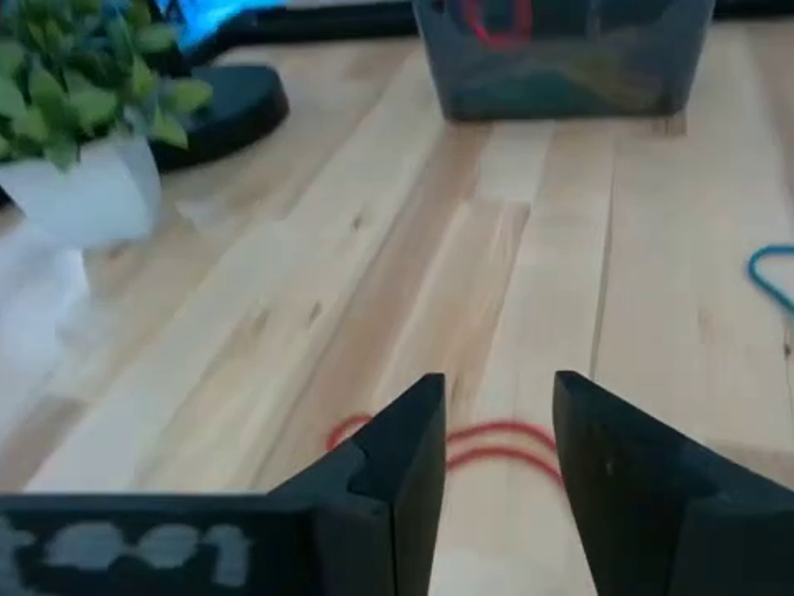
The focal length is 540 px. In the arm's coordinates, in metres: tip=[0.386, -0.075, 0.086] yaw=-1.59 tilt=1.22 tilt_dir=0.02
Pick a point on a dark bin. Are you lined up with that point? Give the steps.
Dark bin: at (535, 58)
Where the gripper would land if lowered vertically: (516, 584)
Offset right in the picture ≈ 0.040 m
Offset up in the picture ≈ 0.306 m
Picture right, in the arm's axes = (cos(yaw), sin(yaw)) = (cos(-1.59), sin(-1.59)) = (-0.019, -1.000)
Picture up, in the arm's axes = (-sin(yaw), cos(yaw)) = (1.000, -0.019)
Move = offset right · picture right + offset up · picture up = 0.040 · (-0.019, -1.000) + 0.306 · (1.000, -0.019) = (0.305, -0.046) m
Target = tip + move = (0.386, -0.075) + (0.305, -0.046) = (0.691, -0.121) m
Distance to move = √(0.305² + (-0.046)²) = 0.308 m
Lined up (within 0.02 m)? 0.308 ≥ 0.02, so no
